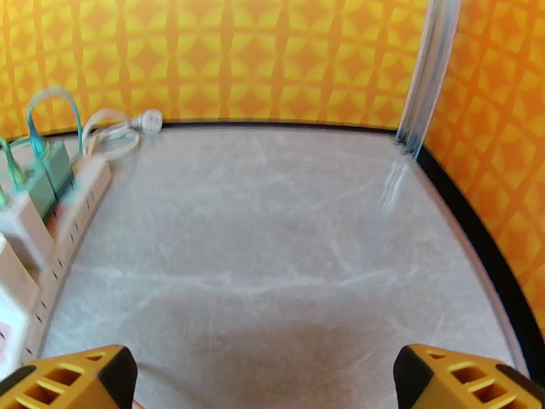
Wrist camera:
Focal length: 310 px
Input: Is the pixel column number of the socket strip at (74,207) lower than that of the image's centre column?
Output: yes
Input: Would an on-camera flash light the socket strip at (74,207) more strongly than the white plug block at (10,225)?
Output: no
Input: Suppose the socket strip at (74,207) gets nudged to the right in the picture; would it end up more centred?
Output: yes
